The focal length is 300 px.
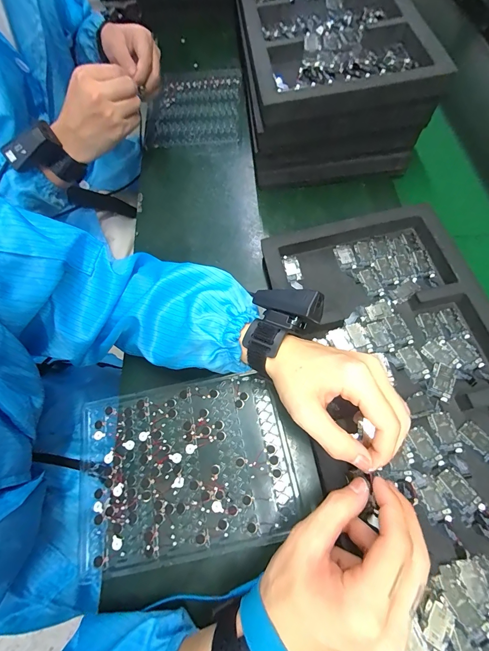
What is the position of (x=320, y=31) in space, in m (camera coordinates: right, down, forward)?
(0.110, -0.424, 0.440)

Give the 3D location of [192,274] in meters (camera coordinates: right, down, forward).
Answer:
(-0.055, -0.054, 0.322)

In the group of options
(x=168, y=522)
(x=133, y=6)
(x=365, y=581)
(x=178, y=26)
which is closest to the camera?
(x=365, y=581)

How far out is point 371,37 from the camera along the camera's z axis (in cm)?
42.1

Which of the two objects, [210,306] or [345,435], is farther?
[210,306]

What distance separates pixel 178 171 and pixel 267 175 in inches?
6.64

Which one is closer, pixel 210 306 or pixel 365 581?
pixel 365 581

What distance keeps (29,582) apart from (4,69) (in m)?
0.67

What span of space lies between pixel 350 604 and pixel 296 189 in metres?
0.47

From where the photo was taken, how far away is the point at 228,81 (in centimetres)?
58.9

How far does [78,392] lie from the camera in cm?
43.5

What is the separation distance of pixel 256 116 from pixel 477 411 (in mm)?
418

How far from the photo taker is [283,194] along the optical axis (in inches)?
18.46

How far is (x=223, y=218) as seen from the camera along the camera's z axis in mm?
459

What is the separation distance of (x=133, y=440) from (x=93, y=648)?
0.16 metres

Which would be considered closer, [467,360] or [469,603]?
[469,603]

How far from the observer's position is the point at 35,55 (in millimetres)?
457

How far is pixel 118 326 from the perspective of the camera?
1.126 feet

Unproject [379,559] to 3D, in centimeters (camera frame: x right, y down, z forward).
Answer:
(8.0, 13.9, 18.1)

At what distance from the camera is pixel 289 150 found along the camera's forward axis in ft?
1.36

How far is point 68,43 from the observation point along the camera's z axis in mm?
524

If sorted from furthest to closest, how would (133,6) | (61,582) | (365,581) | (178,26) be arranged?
(178,26) → (133,6) → (61,582) → (365,581)

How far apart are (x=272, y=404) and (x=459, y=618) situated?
222mm
